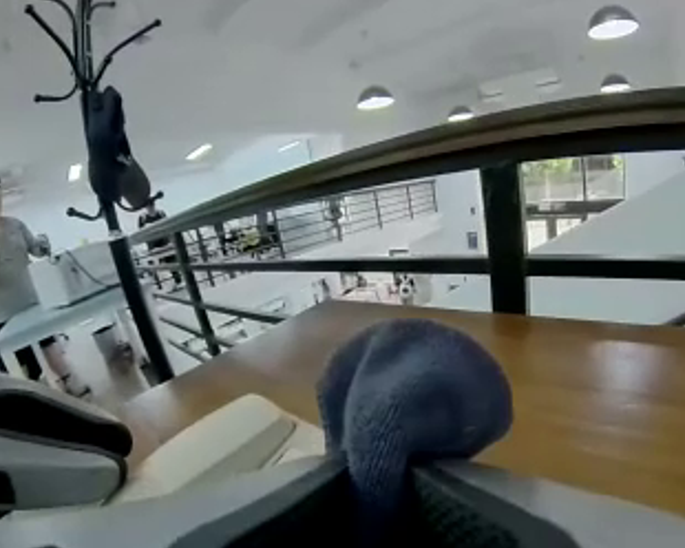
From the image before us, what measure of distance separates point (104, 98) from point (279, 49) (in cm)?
537.8

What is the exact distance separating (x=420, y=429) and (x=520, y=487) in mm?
33

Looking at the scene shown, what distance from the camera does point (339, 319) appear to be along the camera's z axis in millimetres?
626

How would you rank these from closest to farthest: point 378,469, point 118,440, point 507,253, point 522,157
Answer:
point 378,469
point 118,440
point 522,157
point 507,253

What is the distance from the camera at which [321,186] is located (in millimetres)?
718

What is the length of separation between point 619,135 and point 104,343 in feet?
15.202

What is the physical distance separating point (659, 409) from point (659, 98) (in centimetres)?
35.2

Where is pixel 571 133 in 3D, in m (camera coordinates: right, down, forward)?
(0.291, -0.186, 0.361)

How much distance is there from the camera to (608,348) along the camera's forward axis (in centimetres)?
31.9

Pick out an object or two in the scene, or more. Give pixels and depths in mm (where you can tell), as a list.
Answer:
- cloth (412, 378): 99 mm
- coat stand (104, 149): 771 mm
- standing person (1, 270)

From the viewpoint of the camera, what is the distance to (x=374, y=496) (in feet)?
0.288

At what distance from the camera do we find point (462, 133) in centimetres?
46.3

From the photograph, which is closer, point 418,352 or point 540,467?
point 418,352

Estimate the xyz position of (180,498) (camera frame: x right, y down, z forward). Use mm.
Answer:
(-41, 55, 70)

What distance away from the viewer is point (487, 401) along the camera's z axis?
0.097 m

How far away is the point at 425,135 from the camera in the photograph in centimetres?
51.3

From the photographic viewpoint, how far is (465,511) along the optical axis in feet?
0.219

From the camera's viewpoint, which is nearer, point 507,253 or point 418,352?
point 418,352
